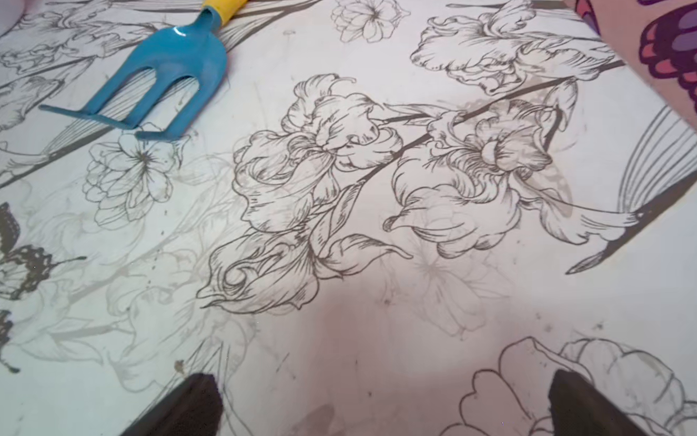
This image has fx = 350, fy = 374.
**Question:** How do the surface at 100,325 and the surface at 129,150 compare, which is closer to the camera? Reply in plain English.
**Answer:** The surface at 100,325 is closer.

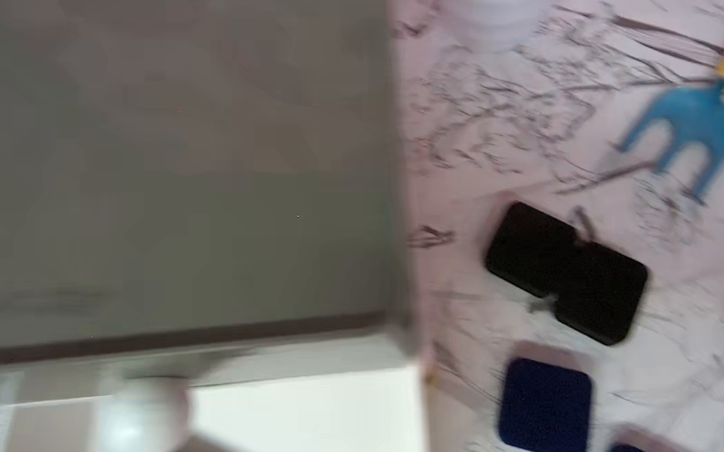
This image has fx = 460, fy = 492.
**Question:** How do the surface at 543,422 and the surface at 241,121 compare, which is closer to the camera? Reply in plain English.
**Answer:** The surface at 241,121 is closer.

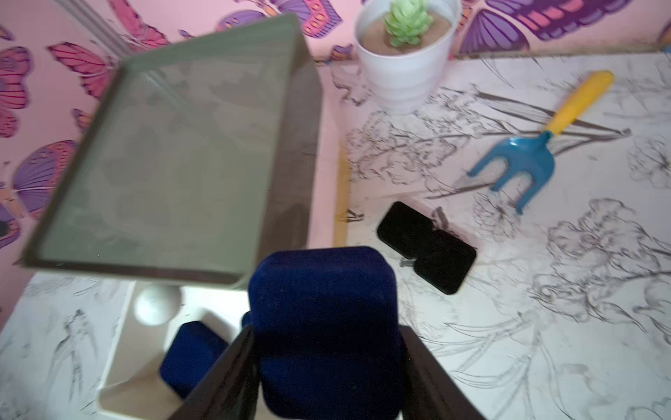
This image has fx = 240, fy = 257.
**Question:** How do the surface at 70,237 and the surface at 551,105 compare, which is closer to the camera? Reply in plain English.
**Answer:** The surface at 70,237 is closer.

